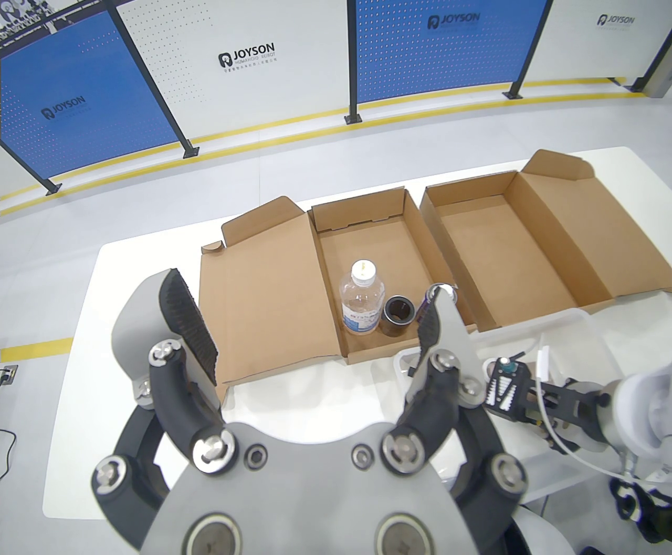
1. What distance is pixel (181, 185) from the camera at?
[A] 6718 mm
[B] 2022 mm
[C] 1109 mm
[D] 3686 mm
[B]
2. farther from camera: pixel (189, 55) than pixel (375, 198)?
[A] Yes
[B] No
[A]
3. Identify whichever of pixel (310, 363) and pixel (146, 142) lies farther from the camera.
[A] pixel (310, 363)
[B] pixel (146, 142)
[B]
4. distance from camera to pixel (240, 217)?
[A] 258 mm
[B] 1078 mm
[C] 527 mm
[C]
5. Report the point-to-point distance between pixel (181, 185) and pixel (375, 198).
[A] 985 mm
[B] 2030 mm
[B]
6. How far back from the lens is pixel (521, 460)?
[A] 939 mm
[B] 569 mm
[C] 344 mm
[C]
